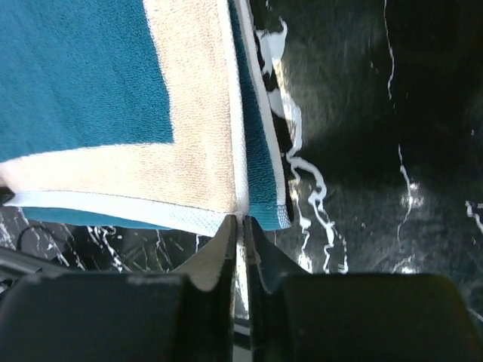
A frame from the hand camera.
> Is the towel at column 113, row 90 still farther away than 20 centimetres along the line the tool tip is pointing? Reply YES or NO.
NO.
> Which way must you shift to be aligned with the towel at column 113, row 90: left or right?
Left.
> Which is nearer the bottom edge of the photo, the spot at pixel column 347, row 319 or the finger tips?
The spot at pixel column 347, row 319.
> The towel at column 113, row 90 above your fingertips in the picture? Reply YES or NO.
YES.
